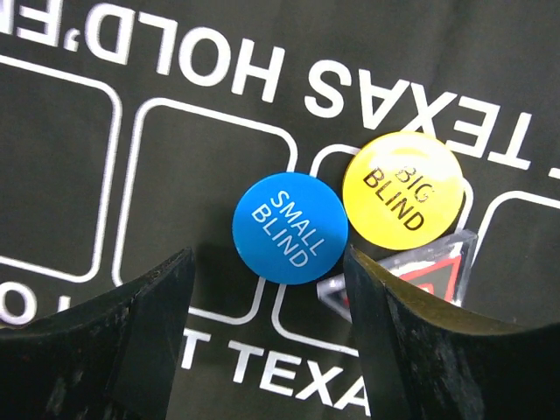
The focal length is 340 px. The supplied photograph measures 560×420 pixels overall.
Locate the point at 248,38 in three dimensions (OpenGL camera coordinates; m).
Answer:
(-0.014, 0.071, -0.139)

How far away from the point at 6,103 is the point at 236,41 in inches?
4.15

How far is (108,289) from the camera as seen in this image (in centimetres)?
16.5

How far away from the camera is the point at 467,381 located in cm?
5.5

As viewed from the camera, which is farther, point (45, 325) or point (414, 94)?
point (414, 94)

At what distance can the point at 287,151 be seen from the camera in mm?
148

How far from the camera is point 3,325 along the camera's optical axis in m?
0.172

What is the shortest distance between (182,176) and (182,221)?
0.021 m

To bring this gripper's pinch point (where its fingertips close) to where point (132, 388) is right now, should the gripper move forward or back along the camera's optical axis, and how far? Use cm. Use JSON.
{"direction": "back", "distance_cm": 6.3}

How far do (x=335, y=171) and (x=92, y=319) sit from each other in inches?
4.17

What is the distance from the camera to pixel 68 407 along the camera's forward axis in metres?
0.064

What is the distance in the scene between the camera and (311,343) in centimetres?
16.6

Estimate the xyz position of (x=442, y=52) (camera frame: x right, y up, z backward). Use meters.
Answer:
(0.064, 0.064, -0.137)

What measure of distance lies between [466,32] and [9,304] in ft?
0.797

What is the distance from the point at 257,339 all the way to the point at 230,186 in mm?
75

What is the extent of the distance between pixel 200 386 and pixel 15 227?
118 mm

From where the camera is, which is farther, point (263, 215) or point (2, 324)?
point (2, 324)

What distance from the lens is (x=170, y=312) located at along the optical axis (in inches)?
4.49

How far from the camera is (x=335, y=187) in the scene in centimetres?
15.0

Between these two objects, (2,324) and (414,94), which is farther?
(2,324)

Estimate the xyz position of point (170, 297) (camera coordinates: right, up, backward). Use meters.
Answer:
(-0.037, -0.028, -0.114)

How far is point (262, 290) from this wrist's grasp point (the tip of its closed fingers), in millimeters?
22

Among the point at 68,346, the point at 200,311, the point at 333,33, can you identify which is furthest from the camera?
the point at 200,311

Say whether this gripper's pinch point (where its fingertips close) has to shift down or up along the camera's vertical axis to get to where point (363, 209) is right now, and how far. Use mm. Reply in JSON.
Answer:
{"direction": "up", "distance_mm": 21}

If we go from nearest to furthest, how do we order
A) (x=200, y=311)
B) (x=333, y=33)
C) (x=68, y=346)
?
1. (x=68, y=346)
2. (x=333, y=33)
3. (x=200, y=311)

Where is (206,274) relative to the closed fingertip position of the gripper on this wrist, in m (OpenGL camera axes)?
(-0.030, -0.010, -0.012)

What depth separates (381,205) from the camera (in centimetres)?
14.5
